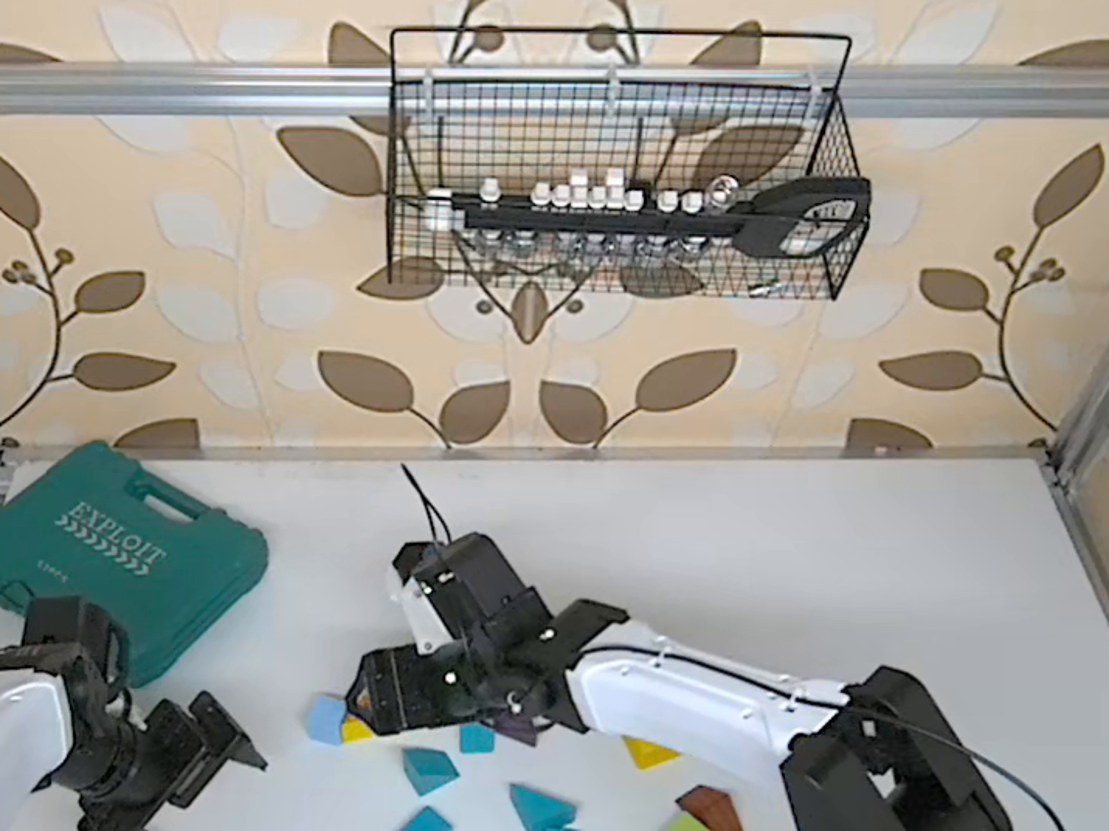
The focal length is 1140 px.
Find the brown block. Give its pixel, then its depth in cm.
(712, 808), 94.4 cm
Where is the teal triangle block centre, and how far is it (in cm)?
(535, 811), 96.2 cm
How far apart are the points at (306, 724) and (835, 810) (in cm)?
56.3
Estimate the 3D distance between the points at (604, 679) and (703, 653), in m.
0.062
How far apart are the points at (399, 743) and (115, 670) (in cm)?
29.1
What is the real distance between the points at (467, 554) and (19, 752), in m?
0.320
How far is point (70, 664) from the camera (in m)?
0.687
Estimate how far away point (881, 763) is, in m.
0.624
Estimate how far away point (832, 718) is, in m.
0.592
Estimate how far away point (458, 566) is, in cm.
77.8
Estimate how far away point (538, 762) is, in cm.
100.0
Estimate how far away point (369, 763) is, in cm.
99.9
